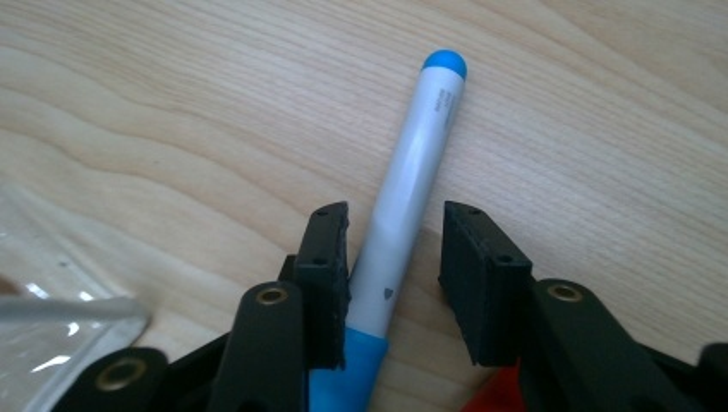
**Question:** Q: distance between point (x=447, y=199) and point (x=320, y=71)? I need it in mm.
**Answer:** 63

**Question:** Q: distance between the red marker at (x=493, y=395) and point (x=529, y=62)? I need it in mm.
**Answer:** 107

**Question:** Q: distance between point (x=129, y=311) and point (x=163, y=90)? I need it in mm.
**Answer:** 77

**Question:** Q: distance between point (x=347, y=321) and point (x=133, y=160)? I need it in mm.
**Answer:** 93

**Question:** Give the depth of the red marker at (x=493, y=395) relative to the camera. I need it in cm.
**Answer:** 8.3

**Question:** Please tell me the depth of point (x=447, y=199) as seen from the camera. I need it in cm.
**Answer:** 11.8

